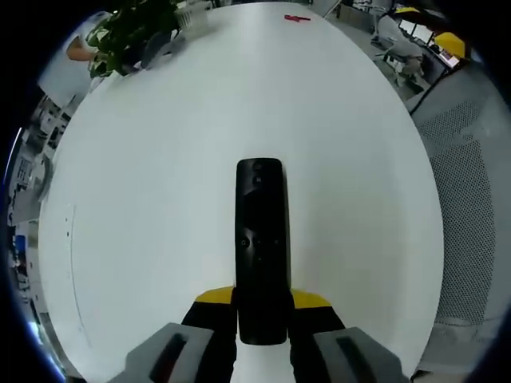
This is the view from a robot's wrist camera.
1. Would the black remote control make it through a 8cm-wide passage? Write 1 for yes and 0 for no.
1
2. Based on this photo, what's the distance between the white table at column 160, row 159 and the black remote control at column 260, row 247, in centimeters? Answer in a sentence.
They're about 14.5cm apart.
3. The black remote control — depth, in centimeters? Tell me briefly.
Approximately 11.4cm.
